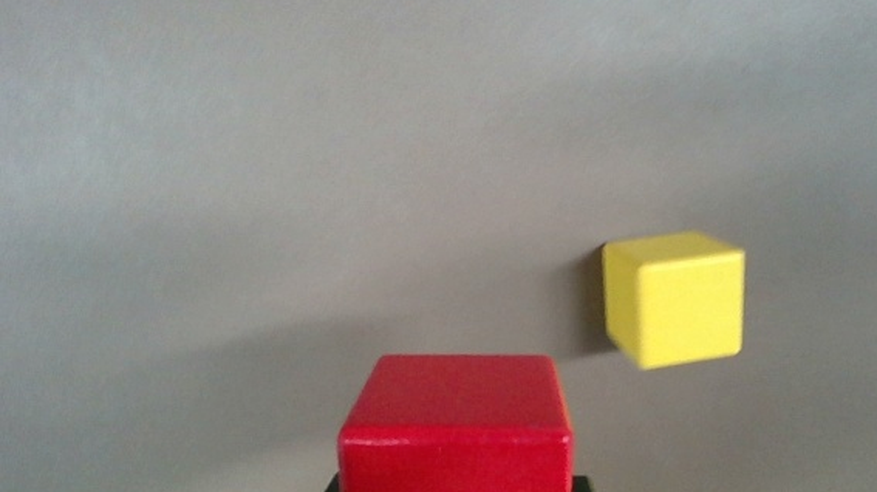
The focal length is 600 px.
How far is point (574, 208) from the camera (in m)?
0.301
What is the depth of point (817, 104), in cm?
30.1
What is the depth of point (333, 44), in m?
0.264
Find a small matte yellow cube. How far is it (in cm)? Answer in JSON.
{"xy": [675, 285], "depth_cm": 26.2}
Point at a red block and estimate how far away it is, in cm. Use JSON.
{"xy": [455, 444], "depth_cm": 12.9}
